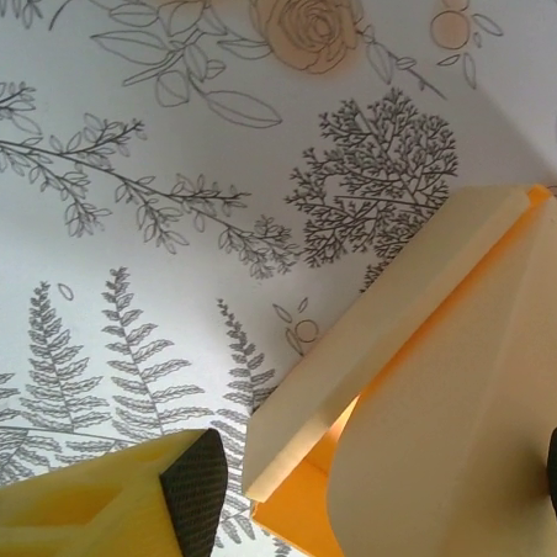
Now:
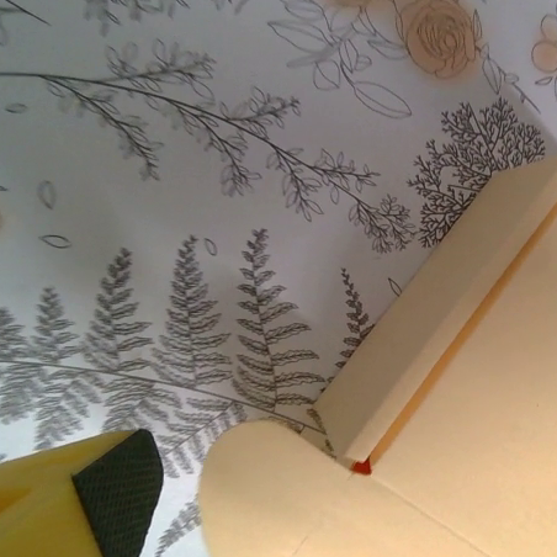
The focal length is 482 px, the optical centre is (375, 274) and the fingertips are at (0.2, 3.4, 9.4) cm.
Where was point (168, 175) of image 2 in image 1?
[3, 222]
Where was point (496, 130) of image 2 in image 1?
[390, 126]
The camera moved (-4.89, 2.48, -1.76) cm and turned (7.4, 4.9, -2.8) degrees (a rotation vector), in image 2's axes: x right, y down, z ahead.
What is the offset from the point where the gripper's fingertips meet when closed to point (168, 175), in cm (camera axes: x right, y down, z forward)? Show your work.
Same point in image 1: (3, 222)
Lens distortion: small
Corrected for the turn = (3, 222) rotated by (-7.4, -4.9, 2.8) degrees = (-62, 263)
Shift in x = -62 - 168 = -230 px
Pixels from centre = -62 - 375 = -437 px
Depth = (focal length * move right - pixels from centre * move ahead) / shift = (482 * (-4.89) - (-437) * (-1.76)) / (-230) = (-2356.98 - 769.12) / (-230) = -3126.1 / (-230) = 13.6 cm
Right of the camera = (x - centre x) * depth / focal length = (168 - 375) * 13.6 / 482 = -5.8 cm
Down from the camera = (y - centre y) * depth / focal length = (175 - 274) * 13.6 / 482 = -2.8 cm
From the fingertips = (right, down, depth) - fingertips = (-5.8, -2.8, 13.6) - (0.2, 3.4, 9.4) = (-6.0, -6.2, 4.2) cm
Would the fingertips close on that exact spot? no
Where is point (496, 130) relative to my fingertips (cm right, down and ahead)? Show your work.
Same point in image 1: (390, 126)
Lens distortion: small
Corrected for the turn = (390, 126) rotated by (-7.4, -4.9, 2.8) degrees = (354, 192)
Shift in x = 354 - 496 = -142 px
Pixels from centre = 354 - 375 = -21 px
Depth = (focal length * move right - pixels from centre * move ahead) / shift = (482 * (-4.89) - (-21) * (-1.76)) / (-142) = (-2356.98 - 36.96) / (-142) = -2393.94 / (-142) = 16.9 cm
Right of the camera = (x - centre x) * depth / focal length = (496 - 375) * 16.9 / 482 = 4.2 cm
Down from the camera = (y - centre y) * depth / focal length = (130 - 274) * 16.9 / 482 = -5.0 cm
From the fingertips = (right, down, depth) - fingertips = (4.2, -5.0, 16.9) - (0.2, 3.4, 9.4) = (4.0, -8.4, 7.5) cm
Would the fingertips close on that exact spot? no
